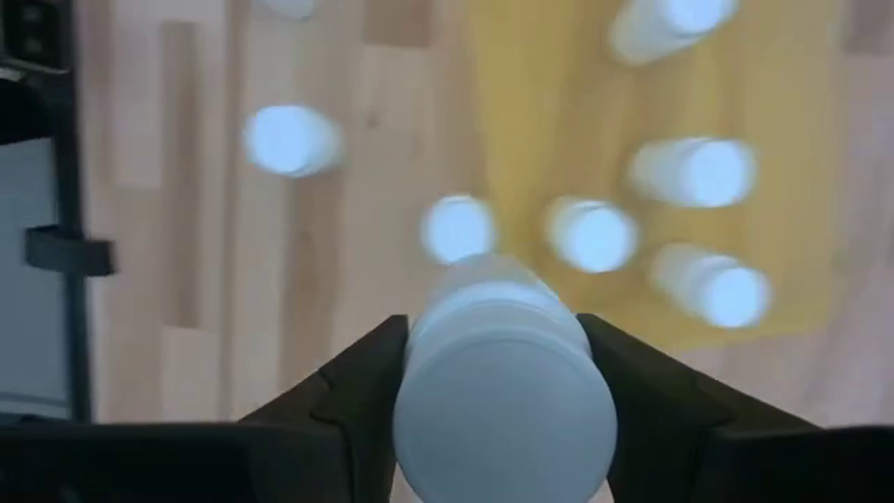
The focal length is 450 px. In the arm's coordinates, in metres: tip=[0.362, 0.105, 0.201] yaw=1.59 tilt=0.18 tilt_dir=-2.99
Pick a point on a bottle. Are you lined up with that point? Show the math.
Bottle: at (507, 421)
Spot straight below the gripper: (493, 330)
Error right in the image ≈ -0.001 m
Error up in the image ≈ -0.002 m
Image right, in the arm's axes = (cos(yaw), sin(yaw)) = (cos(1.59), sin(1.59)) = (-0.019, 1.000)
Image up, in the arm's axes = (-sin(yaw), cos(yaw)) = (-1.000, -0.019)
Move = error right × image right + error up × image up = -0.001 × (-0.019, 1.000) + (-0.002) × (-1.000, -0.019) = (0.002, -0.001) m
Target = tip + move = (0.362, 0.105) + (0.002, -0.001) = (0.364, 0.104) m
Length of the move = √(0.002² + (-0.001)²) = 0.002 m
Lined up (within 0.02 m)? 0.002 < 0.02, so yes
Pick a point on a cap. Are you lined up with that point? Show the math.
Cap: at (457, 224)
Spot straight below the gripper: (493, 330)
Error right in the image ≈ -0.011 m
Error up in the image ≈ 0.008 m
Image right, in the arm's axes = (cos(yaw), sin(yaw)) = (cos(1.59), sin(1.59)) = (-0.019, 1.000)
Image up, in the arm's axes = (-sin(yaw), cos(yaw)) = (-1.000, -0.019)
Move = error right × image right + error up × image up = -0.011 × (-0.019, 1.000) + 0.008 × (-1.000, -0.019) = (-0.008, -0.011) m
Target = tip + move = (0.362, 0.105) + (-0.008, -0.011) = (0.354, 0.094) m
Length of the move = √((-0.008)² + (-0.011)²) = 0.014 m
Lined up (within 0.02 m)? 0.014 < 0.02, so yes
